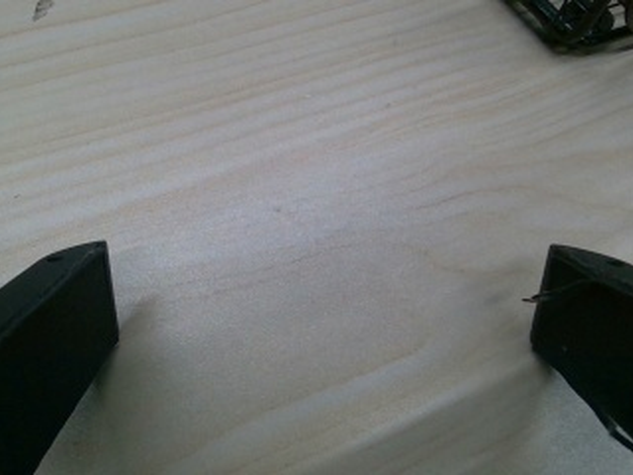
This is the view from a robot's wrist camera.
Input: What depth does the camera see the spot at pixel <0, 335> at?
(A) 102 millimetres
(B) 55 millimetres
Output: (B)
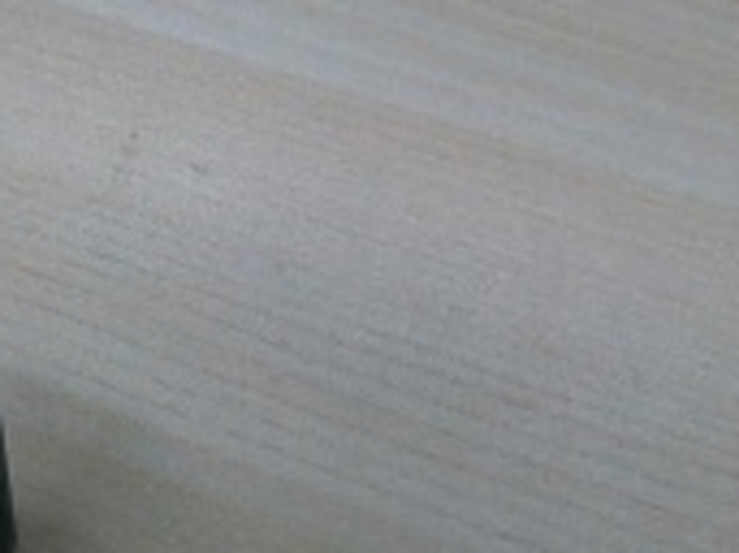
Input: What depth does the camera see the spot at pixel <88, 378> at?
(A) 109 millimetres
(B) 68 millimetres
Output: (A)
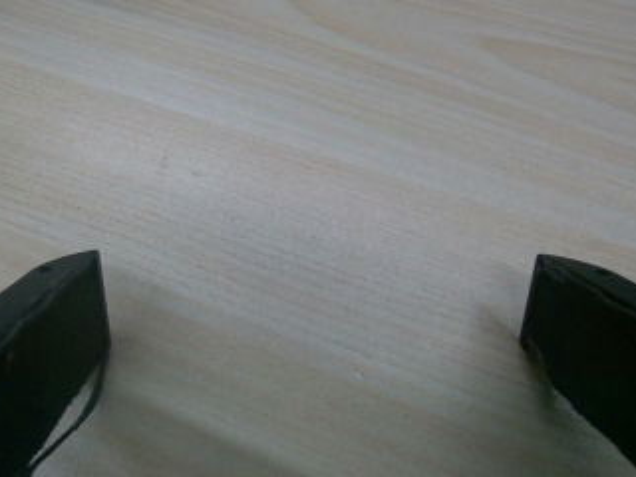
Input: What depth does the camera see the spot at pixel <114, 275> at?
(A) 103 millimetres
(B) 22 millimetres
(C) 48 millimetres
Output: (A)
